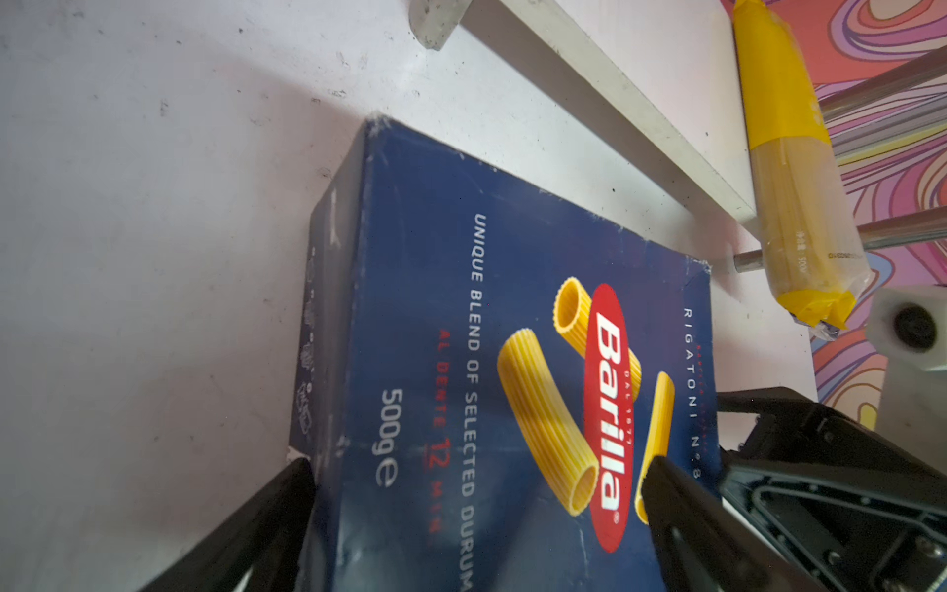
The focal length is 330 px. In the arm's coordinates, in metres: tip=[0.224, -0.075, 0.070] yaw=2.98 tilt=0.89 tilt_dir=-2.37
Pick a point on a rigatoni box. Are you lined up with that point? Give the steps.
Rigatoni box: pixel (512, 358)
Spot straight below the gripper: (474, 481)
Gap right in the image ≈ 0.007 m
Gap up in the image ≈ 0.033 m
Image right, in the arm's axes = (cos(yaw), sin(yaw)) = (cos(2.98), sin(2.98)) = (-0.987, 0.161)
Image up, in the arm's axes = (-sin(yaw), cos(yaw)) = (-0.161, -0.987)
Move = gap right × image right + gap up × image up = 0.007 × (-0.987, 0.161) + 0.033 × (-0.161, -0.987) = (-0.012, -0.031) m
Target = tip + move = (0.224, -0.075) + (-0.012, -0.031) = (0.212, -0.106) m
Length of the move = √((-0.012)² + (-0.031)²) = 0.033 m
Lined up (within 0.02 m)? 0.033 ≥ 0.02, so no
